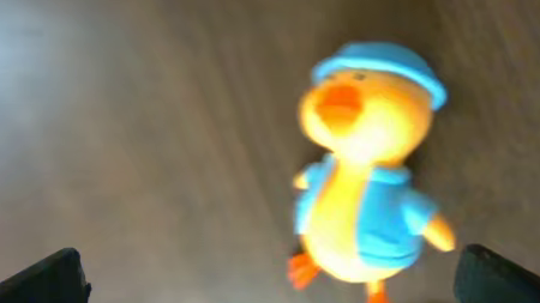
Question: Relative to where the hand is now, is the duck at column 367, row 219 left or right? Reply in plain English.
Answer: To reach the duck at column 367, row 219, the hand has to go right.

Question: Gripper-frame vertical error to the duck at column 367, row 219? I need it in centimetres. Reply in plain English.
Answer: The gripper's vertical error to the duck at column 367, row 219, expressed in its own frame, is 2.5 cm down.

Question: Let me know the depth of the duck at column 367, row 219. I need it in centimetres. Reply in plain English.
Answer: From where the picture was taken, the duck at column 367, row 219 is about 15.0 cm away.

